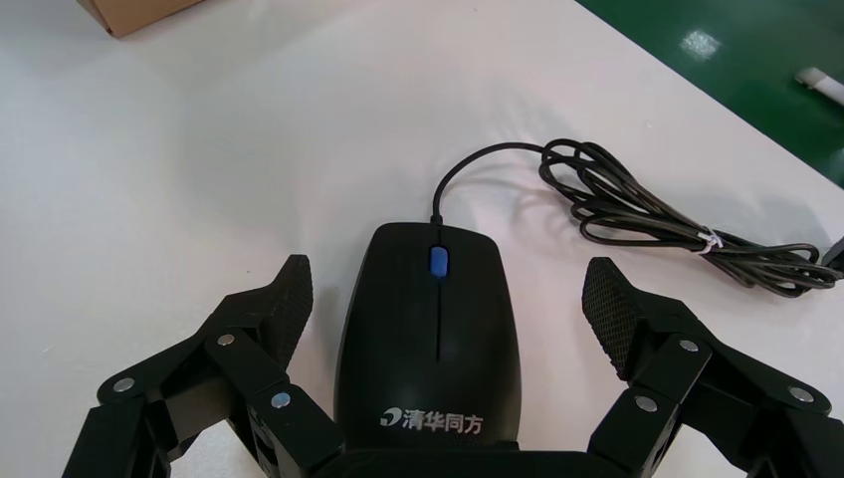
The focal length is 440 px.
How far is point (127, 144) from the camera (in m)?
0.20
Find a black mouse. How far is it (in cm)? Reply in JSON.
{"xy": [429, 372], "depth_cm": 13.5}
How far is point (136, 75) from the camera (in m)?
0.22
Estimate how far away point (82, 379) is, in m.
0.15
